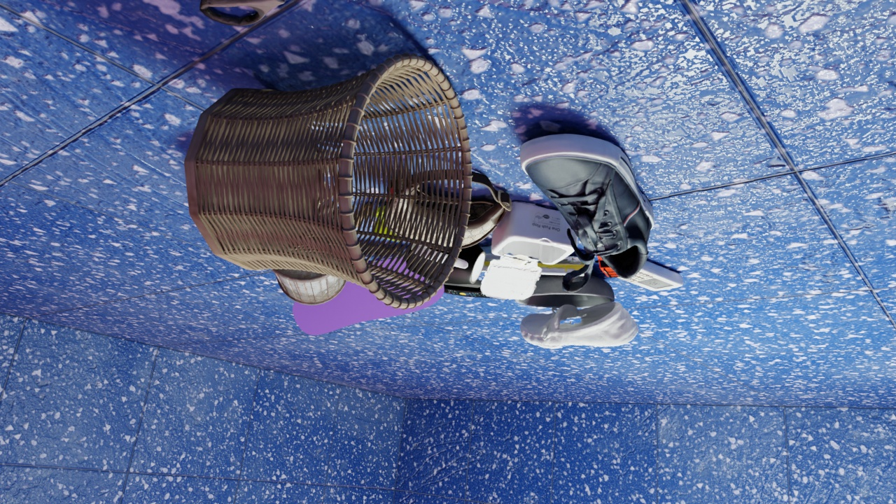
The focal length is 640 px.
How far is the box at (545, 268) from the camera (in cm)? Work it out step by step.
Opposite edges: (483, 264), (583, 265)
Real span across the line of sight ≈ 16.3 cm
Span in the image = √((583 − 483)² + (265 − 264)²) = 100 px
Distance from the camera = focal length × real span ÷ span in the image = 640 × 16.3 ÷ 100 = 104.3 cm
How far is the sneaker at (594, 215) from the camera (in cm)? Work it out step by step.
Opposite edges: (530, 139), (633, 275)
Real span across the line of sight ≈ 20.4 cm
Span in the image = √((633 − 530)² + (275 − 139)²) = 171 px
Distance from the camera = focal length × real span ÷ span in the image = 640 × 20.4 ÷ 171 = 76.4 cm
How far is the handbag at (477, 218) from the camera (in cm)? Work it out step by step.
Opposite edges: (408, 189), (491, 232)
Real span across the line of sight ≈ 12.3 cm
Span in the image = √((491 − 408)² + (232 − 189)²) = 93 px
Distance from the camera = focal length × real span ÷ span in the image = 640 × 12.3 ÷ 93 = 84.6 cm
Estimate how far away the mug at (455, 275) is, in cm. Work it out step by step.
Opposite edges: (407, 267), (485, 259)
Real span across the line of sight ≈ 11.5 cm
Span in the image = √((485 − 407)² + (267 − 259)²) = 78 px
Distance from the camera = focal length × real span ÷ span in the image = 640 × 11.5 ÷ 78 = 94.4 cm
